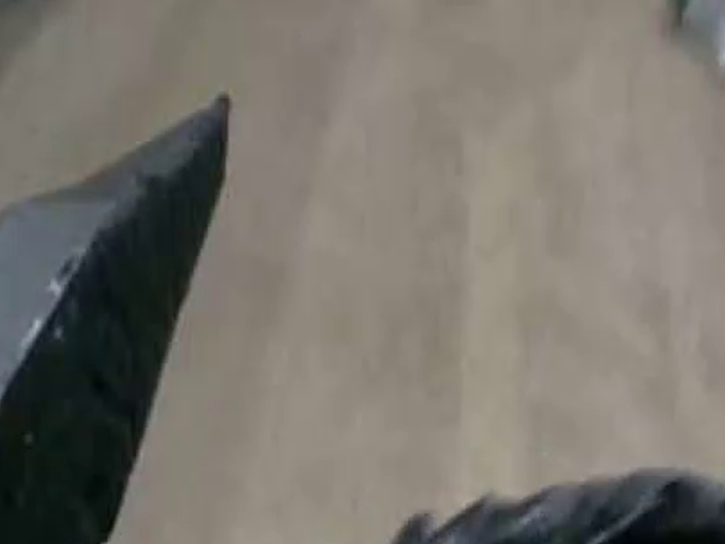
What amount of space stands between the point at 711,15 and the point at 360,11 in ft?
1.358

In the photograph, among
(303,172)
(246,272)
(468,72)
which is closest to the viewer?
(246,272)

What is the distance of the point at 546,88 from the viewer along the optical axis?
91.9 cm

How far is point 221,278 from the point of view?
2.302 feet

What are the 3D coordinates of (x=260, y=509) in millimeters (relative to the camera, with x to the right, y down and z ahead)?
(-59, 107, 563)

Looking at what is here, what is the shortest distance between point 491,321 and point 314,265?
0.479 feet

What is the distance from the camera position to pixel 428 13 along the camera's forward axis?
3.339 ft

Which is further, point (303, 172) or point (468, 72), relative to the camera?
point (468, 72)

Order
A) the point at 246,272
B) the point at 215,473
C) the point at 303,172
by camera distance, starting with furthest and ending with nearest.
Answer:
the point at 303,172
the point at 246,272
the point at 215,473

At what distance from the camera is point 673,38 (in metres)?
1.015

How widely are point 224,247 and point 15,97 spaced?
26.0 cm

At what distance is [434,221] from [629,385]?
20.6 centimetres

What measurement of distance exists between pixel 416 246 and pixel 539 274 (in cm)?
10.5

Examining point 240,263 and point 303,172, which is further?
point 303,172

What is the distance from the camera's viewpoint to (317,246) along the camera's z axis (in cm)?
73.1

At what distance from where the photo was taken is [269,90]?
880 mm

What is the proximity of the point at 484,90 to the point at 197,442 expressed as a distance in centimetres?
44.9

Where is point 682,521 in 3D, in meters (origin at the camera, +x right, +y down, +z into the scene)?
(0.075, 0.044, 0.201)

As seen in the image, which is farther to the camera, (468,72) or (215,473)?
(468,72)

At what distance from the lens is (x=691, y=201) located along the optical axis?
2.597 ft

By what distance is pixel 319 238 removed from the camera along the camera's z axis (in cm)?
73.5

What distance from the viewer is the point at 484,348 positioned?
25.98 inches

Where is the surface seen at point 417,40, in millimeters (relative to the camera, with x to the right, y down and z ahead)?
(64, -196, 969)
